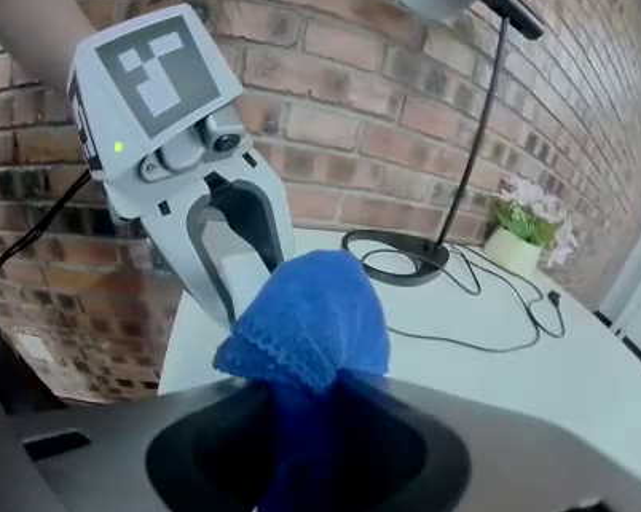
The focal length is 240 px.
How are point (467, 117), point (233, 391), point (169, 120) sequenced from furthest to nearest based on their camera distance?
1. point (467, 117)
2. point (169, 120)
3. point (233, 391)

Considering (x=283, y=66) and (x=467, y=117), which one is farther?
(x=467, y=117)

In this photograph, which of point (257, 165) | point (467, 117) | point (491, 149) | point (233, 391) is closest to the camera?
point (233, 391)

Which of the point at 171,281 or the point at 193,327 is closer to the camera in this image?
the point at 193,327

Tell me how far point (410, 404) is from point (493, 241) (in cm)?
57.9

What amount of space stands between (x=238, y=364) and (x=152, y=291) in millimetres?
410

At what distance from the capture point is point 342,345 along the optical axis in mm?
100

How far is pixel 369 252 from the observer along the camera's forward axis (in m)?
0.37

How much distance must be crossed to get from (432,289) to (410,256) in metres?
0.08

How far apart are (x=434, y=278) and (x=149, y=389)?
0.77 metres

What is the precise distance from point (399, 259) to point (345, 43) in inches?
13.12

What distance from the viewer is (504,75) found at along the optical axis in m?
0.33

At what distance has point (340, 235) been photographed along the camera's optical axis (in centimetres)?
41.0

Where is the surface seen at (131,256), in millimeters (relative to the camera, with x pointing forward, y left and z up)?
(344, 318, -2)

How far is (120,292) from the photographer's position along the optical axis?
14.61 inches

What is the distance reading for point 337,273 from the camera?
0.12 metres

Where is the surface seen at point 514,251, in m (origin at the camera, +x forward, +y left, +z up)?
(0.447, -0.425, 0.007)

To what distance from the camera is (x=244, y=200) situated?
0.18 meters

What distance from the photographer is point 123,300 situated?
1.250 feet

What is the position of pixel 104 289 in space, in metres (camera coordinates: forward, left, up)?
(0.358, 0.403, -0.067)

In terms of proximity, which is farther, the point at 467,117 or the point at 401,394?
the point at 467,117

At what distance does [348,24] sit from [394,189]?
0.27 metres

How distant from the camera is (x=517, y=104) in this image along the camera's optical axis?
0.37 metres
